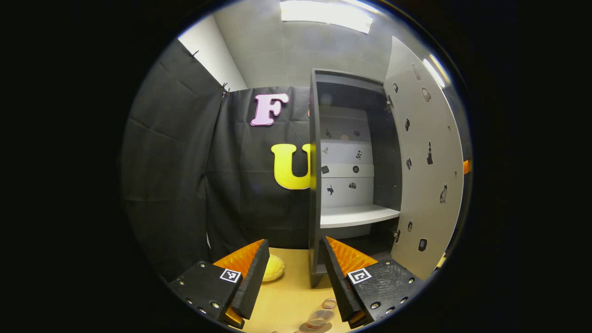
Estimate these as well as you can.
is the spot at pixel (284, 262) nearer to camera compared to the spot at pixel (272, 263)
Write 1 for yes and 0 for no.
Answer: 0
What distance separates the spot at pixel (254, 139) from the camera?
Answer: Around 1060mm
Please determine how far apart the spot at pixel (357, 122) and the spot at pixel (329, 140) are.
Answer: Around 243mm
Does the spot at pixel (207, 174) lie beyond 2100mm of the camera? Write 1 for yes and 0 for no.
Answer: 0
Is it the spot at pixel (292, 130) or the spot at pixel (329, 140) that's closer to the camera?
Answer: The spot at pixel (329, 140)
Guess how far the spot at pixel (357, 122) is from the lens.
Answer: Around 821mm
